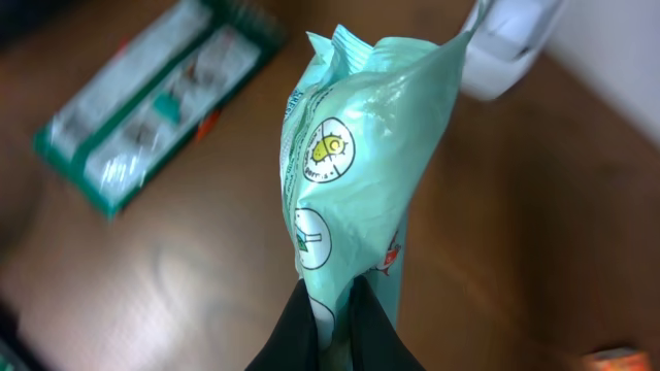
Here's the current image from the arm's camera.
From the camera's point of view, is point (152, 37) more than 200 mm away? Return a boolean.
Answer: True
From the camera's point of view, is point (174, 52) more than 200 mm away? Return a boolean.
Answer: True
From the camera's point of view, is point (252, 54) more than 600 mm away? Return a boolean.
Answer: False
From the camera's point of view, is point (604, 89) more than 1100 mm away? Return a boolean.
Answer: False
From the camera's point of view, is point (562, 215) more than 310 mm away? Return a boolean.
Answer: True
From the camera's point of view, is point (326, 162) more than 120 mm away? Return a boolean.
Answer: False
